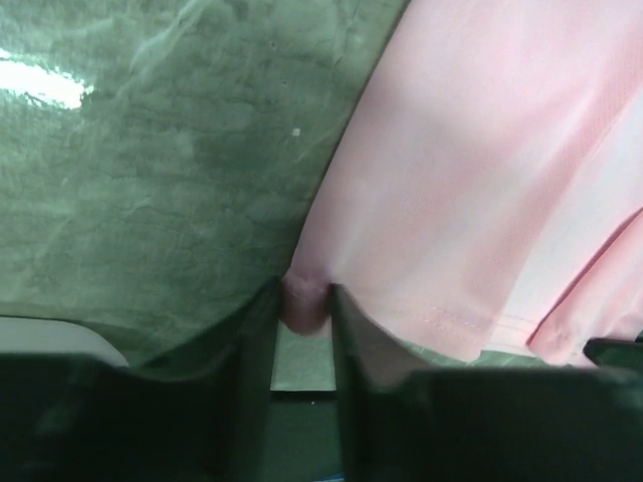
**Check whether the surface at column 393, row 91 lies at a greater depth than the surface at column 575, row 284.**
Nope

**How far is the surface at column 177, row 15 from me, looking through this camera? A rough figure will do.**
Around 100 mm.

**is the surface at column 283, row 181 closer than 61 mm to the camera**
Nope

